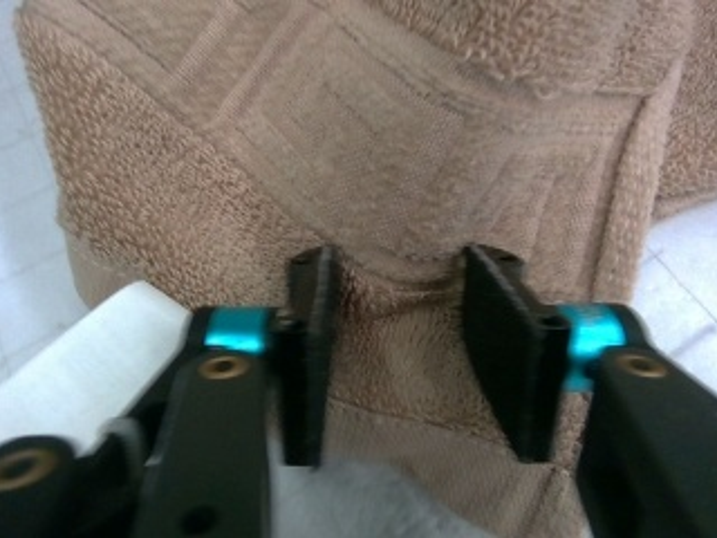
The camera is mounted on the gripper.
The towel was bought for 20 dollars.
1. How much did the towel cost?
20 dollars
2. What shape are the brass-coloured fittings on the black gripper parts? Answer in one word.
Round
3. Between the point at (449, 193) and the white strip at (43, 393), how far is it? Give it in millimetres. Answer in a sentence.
I'd say 86 millimeters.
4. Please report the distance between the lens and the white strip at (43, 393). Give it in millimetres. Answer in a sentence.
Its depth is about 85 millimeters.
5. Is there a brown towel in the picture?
Yes, there is a brown towel in the picture.
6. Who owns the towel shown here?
I can't tell from the photo who owns the towel.
